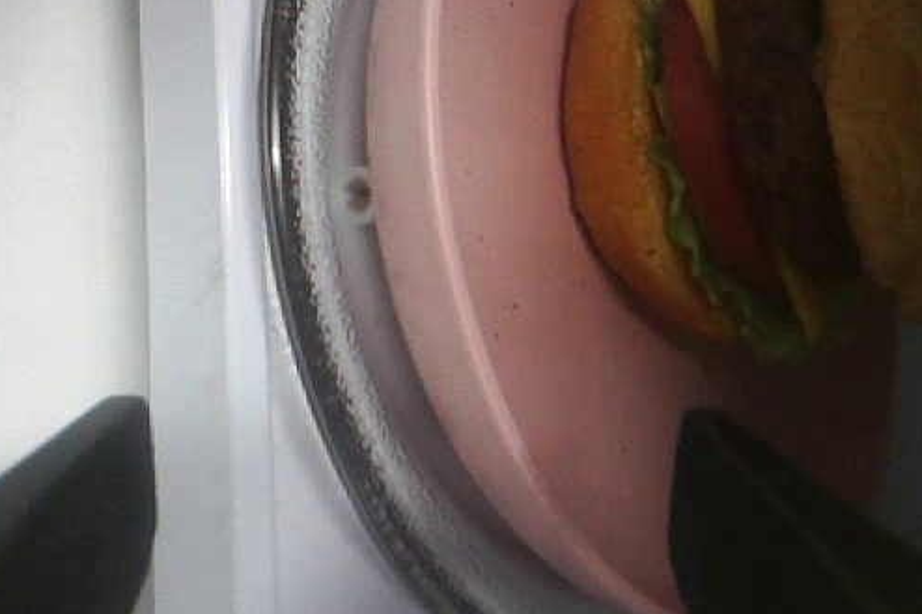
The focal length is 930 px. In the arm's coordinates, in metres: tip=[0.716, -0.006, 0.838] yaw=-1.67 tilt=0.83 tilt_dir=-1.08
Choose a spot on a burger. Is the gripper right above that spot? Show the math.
Burger: at (794, 60)
Where the gripper would land: (222, 425)
Gap right in the image ≈ 0.091 m
Gap up in the image ≈ 0.067 m
Image right, in the arm's axes = (cos(yaw), sin(yaw)) = (cos(-1.67), sin(-1.67)) = (-0.099, -0.995)
Image up, in the arm's axes = (-sin(yaw), cos(yaw)) = (0.995, -0.099)
Move = gap right × image right + gap up × image up = 0.091 × (-0.099, -0.995) + 0.067 × (0.995, -0.099) = (0.058, -0.097) m
Goal = tip + move = (0.716, -0.006) + (0.058, -0.097) = (0.774, -0.103) m
Distance to move = √(0.058² + (-0.097)²) = 0.113 m
Lined up (within 0.02 m)? 0.113 ≥ 0.02, so no
